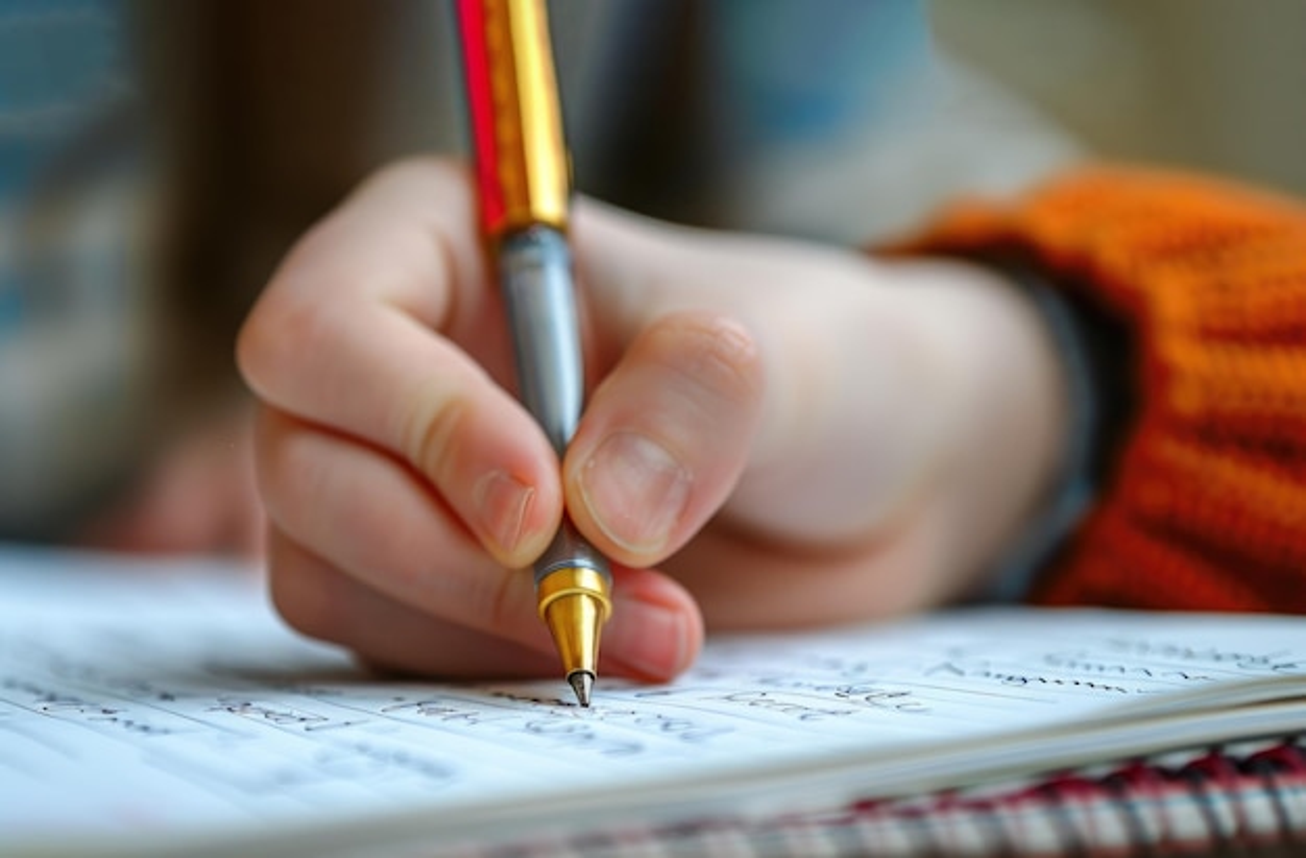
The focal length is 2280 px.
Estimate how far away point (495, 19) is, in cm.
26.5
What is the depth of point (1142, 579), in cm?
30.7
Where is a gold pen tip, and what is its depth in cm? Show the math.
Pixel: (576, 621)
Opposite edges: (568, 566), (585, 704)
Span in the image = √((585 - 568)² + (704 - 566)²) = 139 px
True span ≈ 1.3 cm
Distance = focal length × true span / span in the image = 2280 × 1.3 / 139 = 21.3 cm
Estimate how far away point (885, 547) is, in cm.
30.7
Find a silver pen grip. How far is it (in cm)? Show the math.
Pixel: (549, 364)
Opposite edges: (533, 230), (574, 568)
Span in the image = √((574 - 533)² + (568 - 230)²) = 340 px
True span ≈ 3.6 cm
Distance = focal length × true span / span in the image = 2280 × 3.6 / 340 = 24.1 cm
